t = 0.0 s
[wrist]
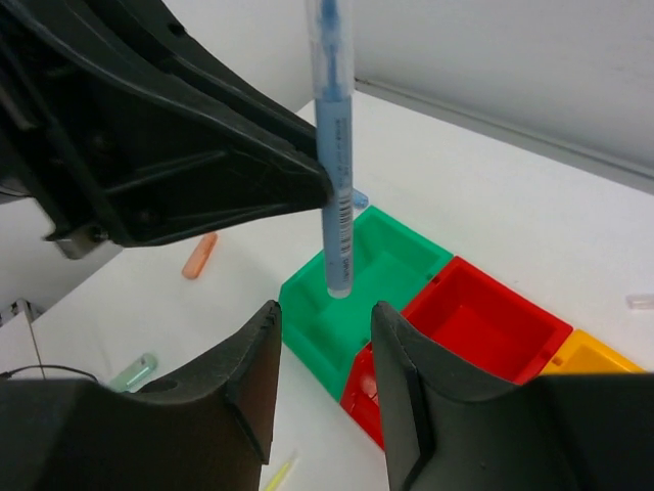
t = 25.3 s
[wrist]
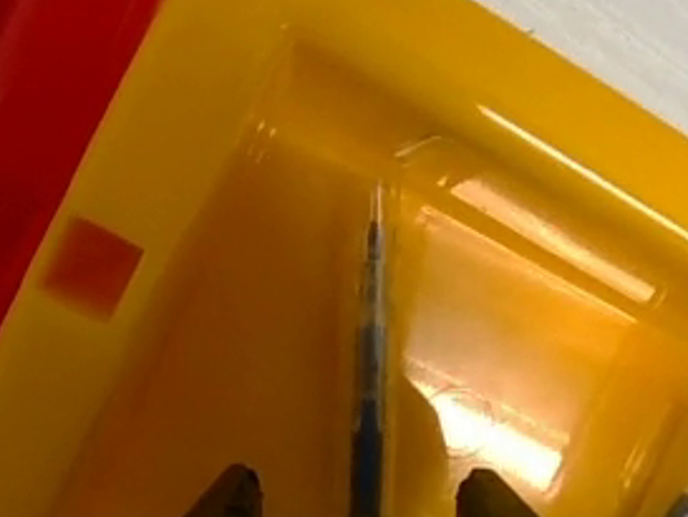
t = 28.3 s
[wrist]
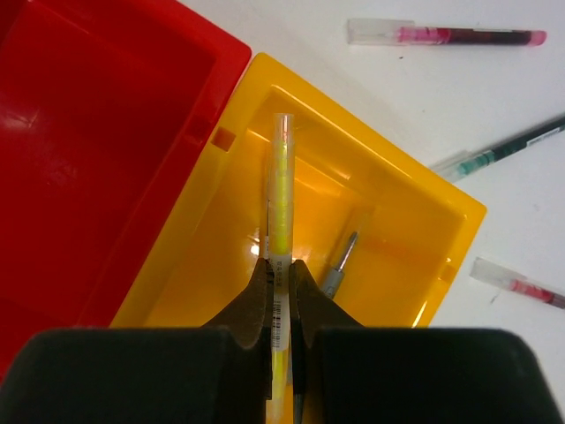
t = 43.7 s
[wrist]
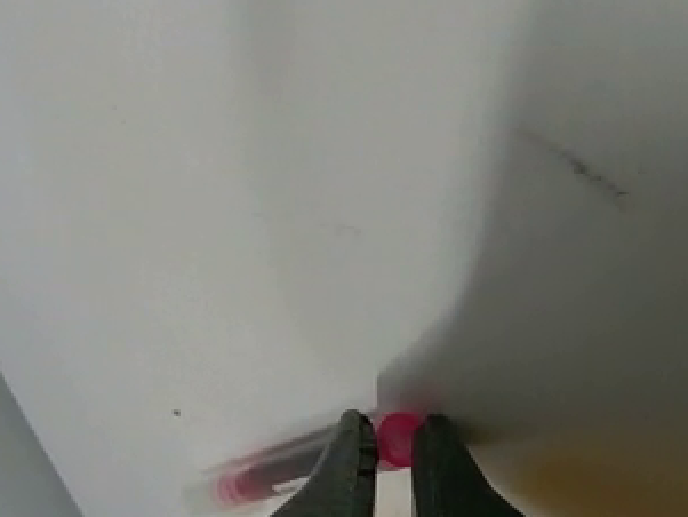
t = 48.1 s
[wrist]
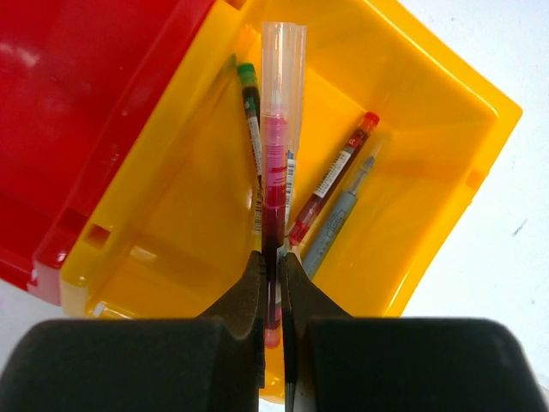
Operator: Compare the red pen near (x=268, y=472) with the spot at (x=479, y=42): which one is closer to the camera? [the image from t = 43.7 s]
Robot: Of the red pen near (x=268, y=472) and the spot at (x=479, y=42), nearest the camera position is the spot at (x=479, y=42).
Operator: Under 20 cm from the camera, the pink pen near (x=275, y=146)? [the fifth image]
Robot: Yes
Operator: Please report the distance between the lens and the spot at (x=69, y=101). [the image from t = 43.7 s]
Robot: Looking through the camera, the spot at (x=69, y=101) is about 16.3 cm away.
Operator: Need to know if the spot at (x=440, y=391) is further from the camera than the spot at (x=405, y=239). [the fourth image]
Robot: Yes
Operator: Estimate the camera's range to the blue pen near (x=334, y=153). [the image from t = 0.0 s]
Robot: The z-distance from the camera to the blue pen near (x=334, y=153) is 12.1 cm.
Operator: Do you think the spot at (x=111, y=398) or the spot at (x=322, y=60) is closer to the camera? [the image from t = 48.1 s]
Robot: The nearer to the camera, of the spot at (x=111, y=398) and the spot at (x=322, y=60), is the spot at (x=111, y=398).
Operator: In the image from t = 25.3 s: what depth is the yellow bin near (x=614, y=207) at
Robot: The estimated depth of the yellow bin near (x=614, y=207) from the camera is 9.4 cm.
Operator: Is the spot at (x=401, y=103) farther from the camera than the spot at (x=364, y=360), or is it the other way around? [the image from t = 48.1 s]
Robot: Of the spot at (x=401, y=103) and the spot at (x=364, y=360), the more remote from the camera is the spot at (x=401, y=103).
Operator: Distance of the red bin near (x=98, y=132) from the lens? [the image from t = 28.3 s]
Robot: The camera is separated from the red bin near (x=98, y=132) by 18.2 cm.
